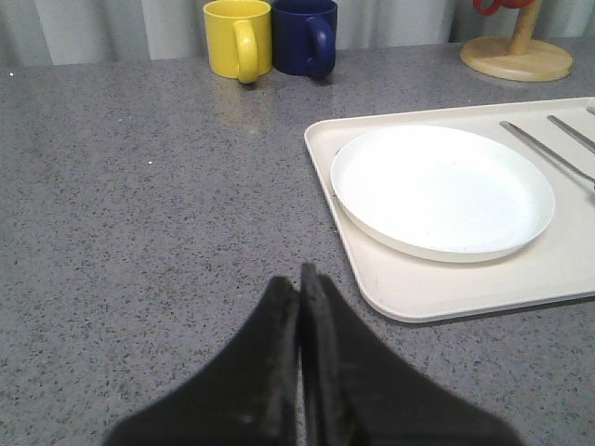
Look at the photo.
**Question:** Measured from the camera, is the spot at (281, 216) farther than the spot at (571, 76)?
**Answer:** no

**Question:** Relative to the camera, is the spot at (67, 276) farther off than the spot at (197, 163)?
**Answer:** no

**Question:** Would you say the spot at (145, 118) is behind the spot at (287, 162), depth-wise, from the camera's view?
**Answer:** yes

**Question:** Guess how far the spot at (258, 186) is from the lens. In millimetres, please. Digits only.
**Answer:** 421

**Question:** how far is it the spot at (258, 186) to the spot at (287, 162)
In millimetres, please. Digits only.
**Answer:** 48

